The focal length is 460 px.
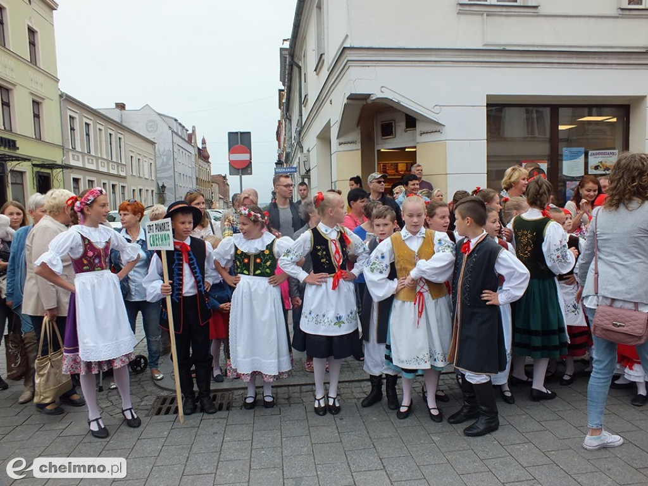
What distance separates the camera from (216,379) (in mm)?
5090

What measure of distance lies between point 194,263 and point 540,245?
10.5ft

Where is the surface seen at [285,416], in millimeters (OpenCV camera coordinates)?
(-346, 1563, 4145)

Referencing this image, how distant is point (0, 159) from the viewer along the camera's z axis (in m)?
21.3

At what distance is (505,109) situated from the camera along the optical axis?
9414 mm

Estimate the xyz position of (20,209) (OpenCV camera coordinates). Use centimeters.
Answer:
(-367, -41, 555)

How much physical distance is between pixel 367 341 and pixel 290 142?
27991 millimetres

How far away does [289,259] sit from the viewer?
419 centimetres

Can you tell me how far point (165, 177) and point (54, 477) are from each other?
5659 centimetres

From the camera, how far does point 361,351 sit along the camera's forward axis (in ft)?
13.7

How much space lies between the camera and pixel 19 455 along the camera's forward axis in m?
3.58

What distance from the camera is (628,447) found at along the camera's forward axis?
3.35 m

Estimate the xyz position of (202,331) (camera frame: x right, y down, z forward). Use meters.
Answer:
(-1.13, 0.82, 4.27)

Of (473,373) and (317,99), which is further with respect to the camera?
(317,99)

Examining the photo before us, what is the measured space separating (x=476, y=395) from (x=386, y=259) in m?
1.31

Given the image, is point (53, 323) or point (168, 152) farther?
point (168, 152)

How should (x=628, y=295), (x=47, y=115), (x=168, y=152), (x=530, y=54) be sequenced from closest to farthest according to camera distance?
(x=628, y=295), (x=530, y=54), (x=47, y=115), (x=168, y=152)

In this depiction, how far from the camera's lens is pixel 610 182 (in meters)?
3.23

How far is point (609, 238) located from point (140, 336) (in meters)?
6.38

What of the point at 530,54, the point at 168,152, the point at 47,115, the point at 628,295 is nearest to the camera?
the point at 628,295

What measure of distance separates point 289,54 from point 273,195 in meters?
14.8

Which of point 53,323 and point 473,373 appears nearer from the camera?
point 473,373

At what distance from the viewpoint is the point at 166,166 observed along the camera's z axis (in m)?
56.2
